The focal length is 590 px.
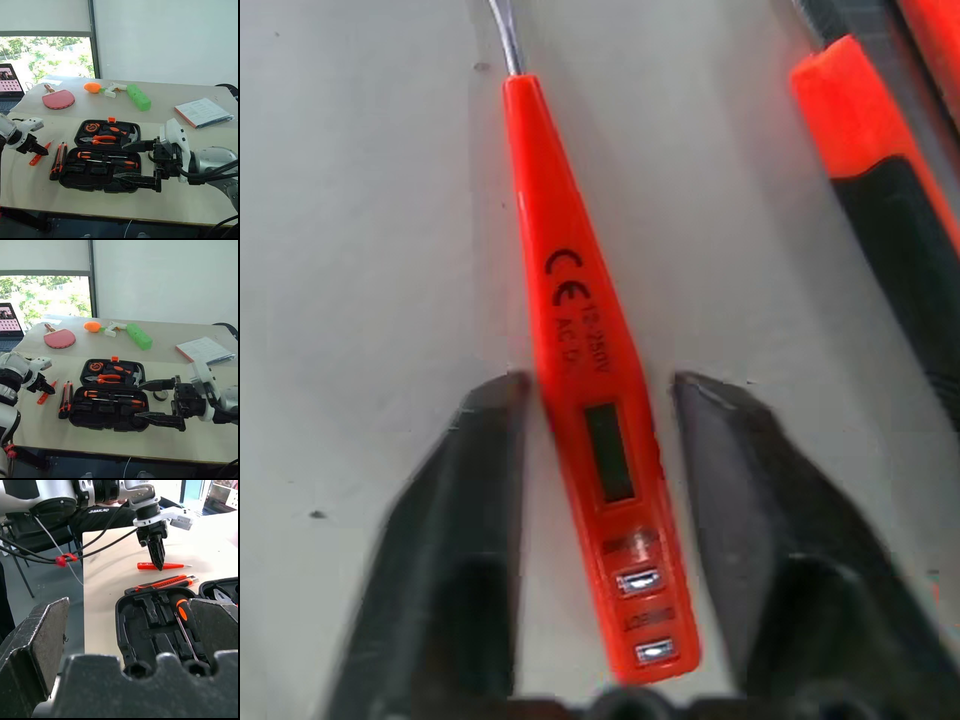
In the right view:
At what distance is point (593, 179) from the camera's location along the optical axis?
0.319ft

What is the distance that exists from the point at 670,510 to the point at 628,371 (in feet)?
0.088

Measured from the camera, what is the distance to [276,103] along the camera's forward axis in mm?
90

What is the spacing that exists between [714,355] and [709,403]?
0.041 ft

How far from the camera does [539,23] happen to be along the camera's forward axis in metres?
0.092

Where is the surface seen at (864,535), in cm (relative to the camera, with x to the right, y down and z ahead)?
(3.1, 2.1, 7.1)

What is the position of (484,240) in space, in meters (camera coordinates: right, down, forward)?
(-0.019, -0.020, 0.096)

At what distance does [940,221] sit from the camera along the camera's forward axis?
0.298 ft

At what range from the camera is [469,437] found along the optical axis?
0.276 ft

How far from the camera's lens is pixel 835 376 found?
0.360ft

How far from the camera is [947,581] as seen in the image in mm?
118

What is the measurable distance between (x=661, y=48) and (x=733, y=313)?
45 millimetres

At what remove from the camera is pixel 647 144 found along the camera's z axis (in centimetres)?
9.8

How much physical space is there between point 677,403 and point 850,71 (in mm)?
58

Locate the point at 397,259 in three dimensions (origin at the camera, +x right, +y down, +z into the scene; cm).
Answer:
(-3.4, -1.7, 9.6)

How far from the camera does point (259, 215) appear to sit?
0.303ft

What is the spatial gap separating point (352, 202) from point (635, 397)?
58mm

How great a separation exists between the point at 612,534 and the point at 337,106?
8.5 centimetres
